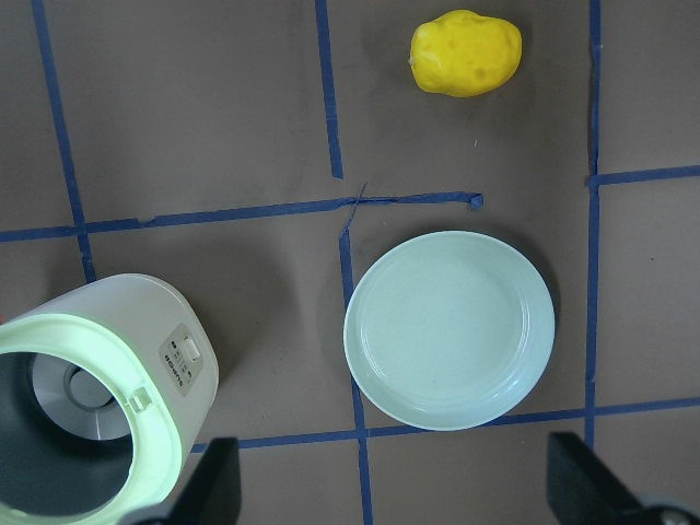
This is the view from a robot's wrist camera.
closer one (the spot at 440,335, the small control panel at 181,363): The small control panel at 181,363.
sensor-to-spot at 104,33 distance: 43.6 cm.
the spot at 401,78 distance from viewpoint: 44.8 cm.
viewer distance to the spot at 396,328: 48.9 cm.
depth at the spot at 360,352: 48.5 cm.
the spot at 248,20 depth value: 43.5 cm.
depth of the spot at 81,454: 43.2 cm.
